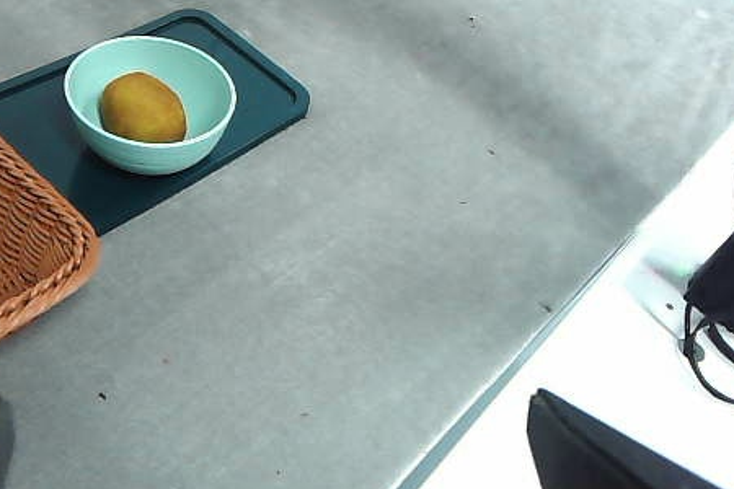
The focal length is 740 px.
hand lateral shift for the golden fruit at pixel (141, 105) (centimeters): left 9.6
